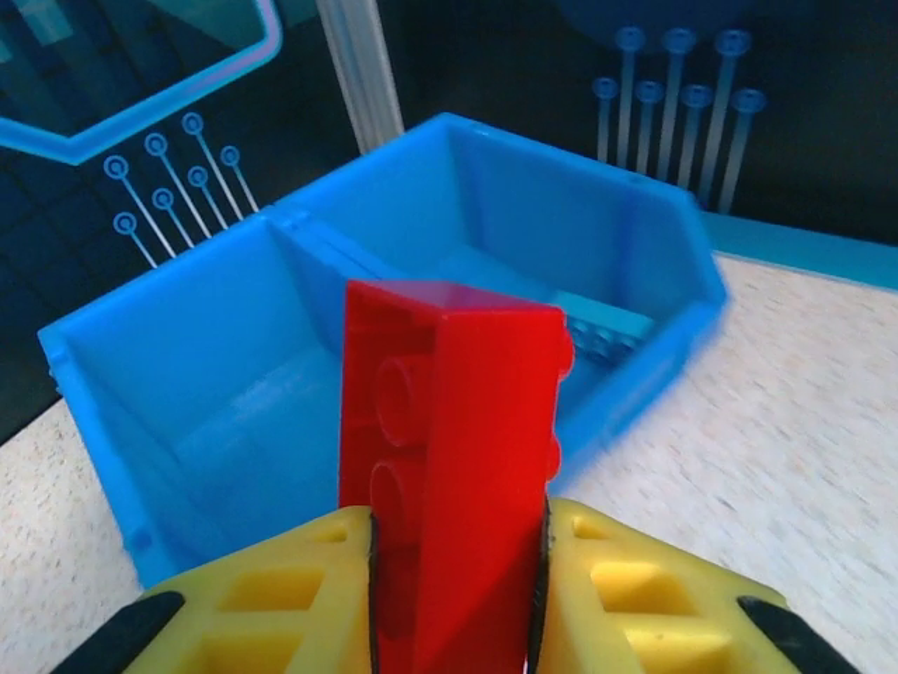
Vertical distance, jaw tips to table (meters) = 0.19
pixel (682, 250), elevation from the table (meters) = 0.08
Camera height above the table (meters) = 0.28
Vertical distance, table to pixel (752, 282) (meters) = 0.00
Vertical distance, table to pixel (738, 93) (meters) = 0.10
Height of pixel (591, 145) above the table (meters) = 0.04
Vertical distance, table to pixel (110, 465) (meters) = 0.11
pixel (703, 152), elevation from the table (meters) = 0.05
